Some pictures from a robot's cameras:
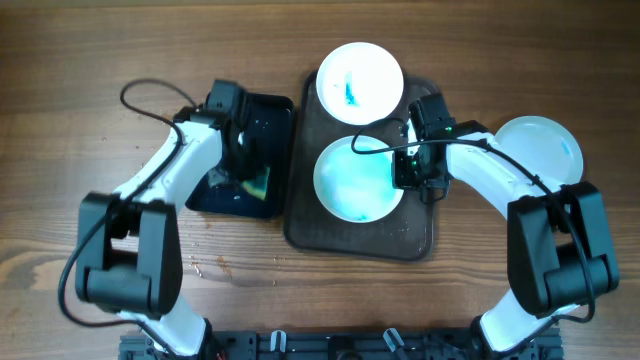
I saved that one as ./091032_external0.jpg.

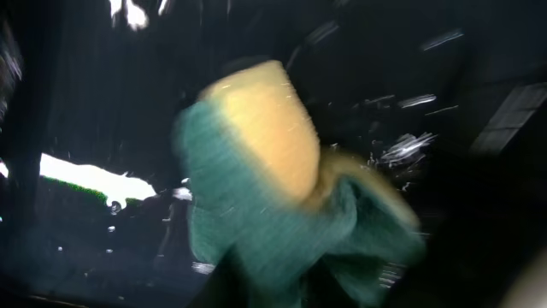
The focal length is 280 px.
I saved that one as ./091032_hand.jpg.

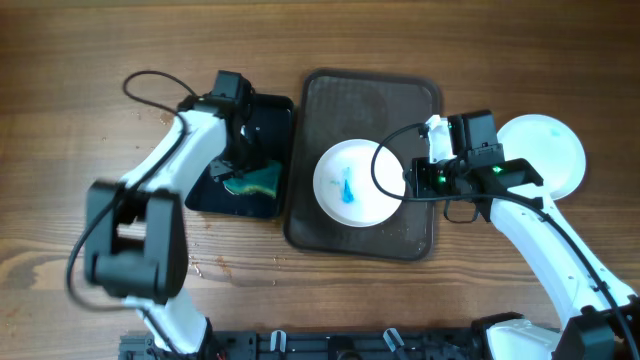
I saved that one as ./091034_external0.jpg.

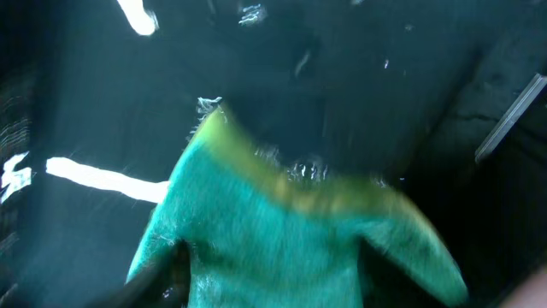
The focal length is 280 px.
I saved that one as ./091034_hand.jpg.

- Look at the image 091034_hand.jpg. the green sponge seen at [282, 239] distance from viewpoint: 9.5 cm.
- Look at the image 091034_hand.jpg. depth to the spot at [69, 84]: 9.9 cm.
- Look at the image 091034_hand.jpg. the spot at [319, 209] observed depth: 9.6 cm.
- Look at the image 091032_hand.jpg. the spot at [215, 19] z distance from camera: 8.9 cm.
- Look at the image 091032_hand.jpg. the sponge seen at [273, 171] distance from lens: 7.7 cm.
